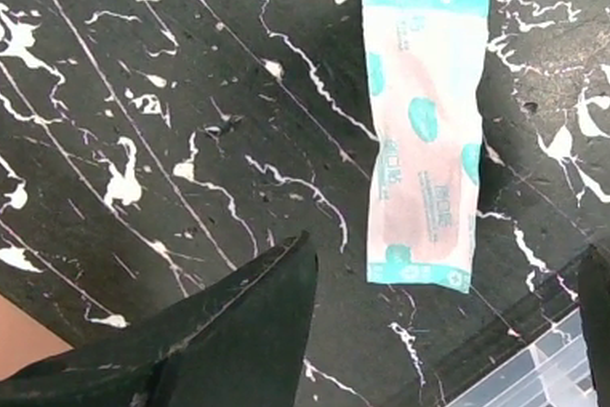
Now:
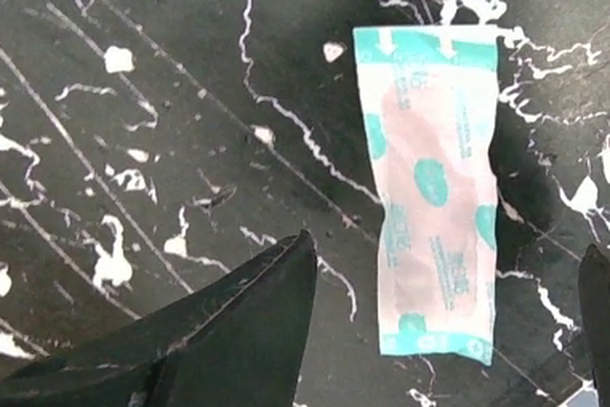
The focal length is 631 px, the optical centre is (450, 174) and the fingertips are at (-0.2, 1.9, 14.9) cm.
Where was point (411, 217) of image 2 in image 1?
[403, 152]
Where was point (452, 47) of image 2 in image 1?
out of view
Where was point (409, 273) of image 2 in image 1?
[398, 205]
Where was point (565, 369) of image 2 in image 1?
[536, 310]
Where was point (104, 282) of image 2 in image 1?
[115, 201]
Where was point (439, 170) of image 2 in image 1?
[431, 109]
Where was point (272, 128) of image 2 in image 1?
[282, 63]
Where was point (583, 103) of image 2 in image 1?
[562, 57]
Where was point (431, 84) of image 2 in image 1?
[428, 28]
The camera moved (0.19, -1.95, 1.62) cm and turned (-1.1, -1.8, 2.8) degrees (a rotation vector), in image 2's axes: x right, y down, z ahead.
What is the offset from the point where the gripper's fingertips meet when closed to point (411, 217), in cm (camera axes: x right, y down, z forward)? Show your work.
In image 1: (403, 152)
Lens distortion: small
Without the rotation = (403, 152) rotated by (1.1, 1.8, -2.8) degrees = (422, 142)
Disparity in y = 142 - 217 = -75 px
Pixels from centre = 142 - 174 = -32 px
Depth = (focal length × move down - pixels from centre × move ahead) / disparity = (631 × (-1.95) - (-32) × 1.62) / (-75) = (-1230.45 - (-51.84)) / (-75) = -1178.61 / (-75) = 15.7 cm
Right of the camera = (x - centre x) × depth / focal length = (411 - 450) × 15.7 / 631 = -1.0 cm
Down from the camera = (y - centre y) × depth / focal length = (217 - 174) × 15.7 / 631 = 1.1 cm
From the fingertips = (right, down, depth) - fingertips = (-1.0, 1.1, 15.7) - (-0.2, 1.9, 14.9) = (-0.8, -0.8, 0.8) cm
If I closed now, would that point be between the fingertips? maybe
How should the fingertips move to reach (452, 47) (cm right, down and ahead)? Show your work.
In image 1: out of view, so can't triangulate
Estimated depth ≈ 13.7 cm
Right of the camera = (x - centre x) × depth / focal length = (452 - 450) × 13.7 / 631 = 0.0 cm
Down from the camera = (y - centre y) × depth / focal length = (47 - 174) × 13.7 / 631 = -2.8 cm
From the fingertips = (right, down, depth) - fingertips = (0.0, -2.8, 13.7) - (-0.2, 1.9, 14.9) = (0.2, -4.7, -1.2) cm
If I closed now, would that point be between the fingertips? no
